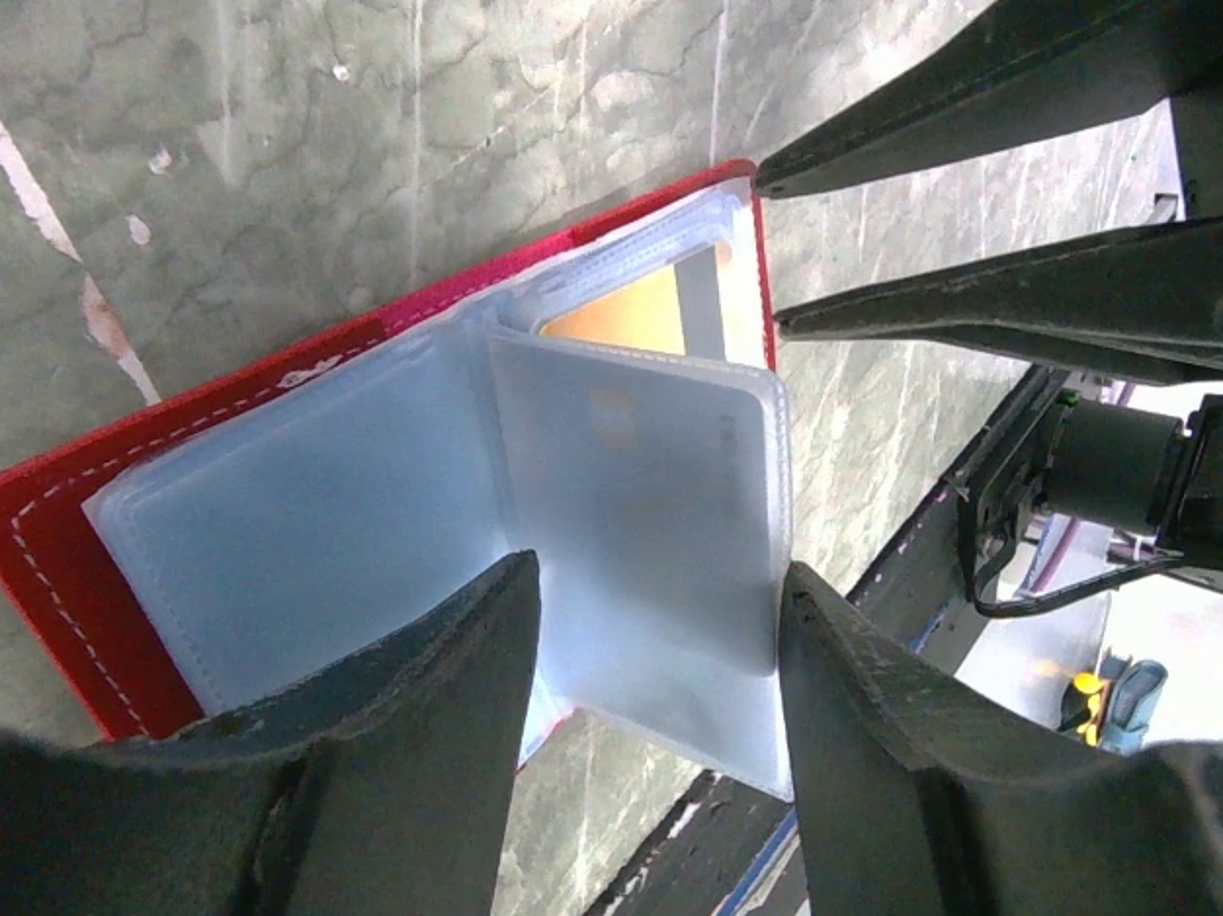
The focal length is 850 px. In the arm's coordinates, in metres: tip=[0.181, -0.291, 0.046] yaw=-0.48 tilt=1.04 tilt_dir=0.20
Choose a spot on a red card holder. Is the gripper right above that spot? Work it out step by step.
Red card holder: pixel (28, 528)
Spot straight below the gripper: (656, 572)
Offset right in the picture ≈ -0.079 m
Offset up in the picture ≈ 0.024 m
Picture right, in the arm's axes = (cos(yaw), sin(yaw)) = (cos(-0.48), sin(-0.48)) = (0.887, -0.462)
Picture up, in the arm's axes = (-sin(yaw), cos(yaw)) = (0.462, 0.887)
Move = offset right × picture right + offset up × picture up = -0.079 × (0.887, -0.462) + 0.024 × (0.462, 0.887) = (-0.059, 0.058) m
Target = tip + move = (0.181, -0.291) + (-0.059, 0.058) = (0.122, -0.233) m
Length of the move = √((-0.059)² + 0.058²) = 0.083 m
Lined up (within 0.02 m)? 0.083 ≥ 0.02, so no
